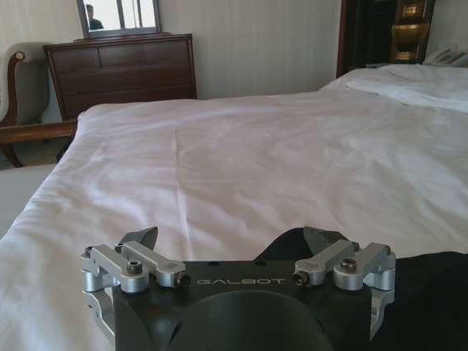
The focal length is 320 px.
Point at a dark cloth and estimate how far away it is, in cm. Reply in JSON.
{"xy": [95, 24], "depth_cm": 281.7}
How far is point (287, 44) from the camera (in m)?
3.212
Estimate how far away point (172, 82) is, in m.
2.684
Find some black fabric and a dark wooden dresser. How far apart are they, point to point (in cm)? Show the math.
Black fabric: at (430, 314), depth: about 28.3 cm
Dark wooden dresser: at (146, 68), depth: about 260.6 cm
Difference in the image plane: about 116.2 cm
Depth difference = 260.6 - 28.3 = 232.3 cm
Straight-line distance = sqrt(difference in the image plane^2 + depth difference^2) = sqrt(116.2^2 + 232.3^2) = 259.7 cm
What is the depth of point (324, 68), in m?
3.363
